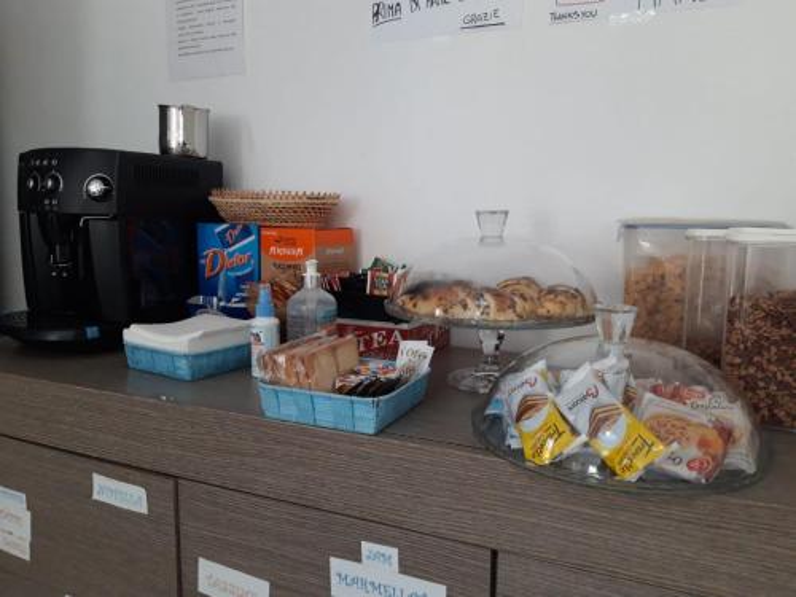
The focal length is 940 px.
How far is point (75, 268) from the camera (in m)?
1.513
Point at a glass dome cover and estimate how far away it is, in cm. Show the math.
Position in the image: (623, 414)
Opposite edges: (492, 395), (760, 437)
Apparent size = √((760 − 492)² + (437 − 395)²) = 271 px
Physical size ≈ 29.5 cm
Distance from the camera = focal length × physical size ÷ apparent size = 940 × 29.5 ÷ 271 = 102.3 cm
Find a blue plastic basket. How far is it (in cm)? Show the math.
Position in the image: (341, 406)
Opposite edges: (263, 408), (422, 398)
Apparent size = √((422 − 263)² + (408 − 398)²) = 159 px
Physical size ≈ 19.1 cm
Distance from the camera = focal length × physical size ÷ apparent size = 940 × 19.1 ÷ 159 = 112.9 cm
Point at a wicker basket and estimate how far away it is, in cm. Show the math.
Position in the image: (276, 207)
Opposite edges: (210, 201), (333, 209)
Apparent size = √((333 − 210)² + (209 − 201)²) = 123 px
Physical size ≈ 20.3 cm
Distance from the camera = focal length × physical size ÷ apparent size = 940 × 20.3 ÷ 123 = 155.1 cm
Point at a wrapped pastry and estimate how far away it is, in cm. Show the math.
Position in the image: (718, 417)
Opposite edges: (643, 379), (756, 452)
Apparent size = √((756 − 643)² + (452 − 379)²) = 135 px
Physical size ≈ 14.8 cm
Distance from the camera = focal length × physical size ÷ apparent size = 940 × 14.8 ÷ 135 = 103.1 cm
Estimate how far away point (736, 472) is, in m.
0.997
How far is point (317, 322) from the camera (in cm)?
139.3
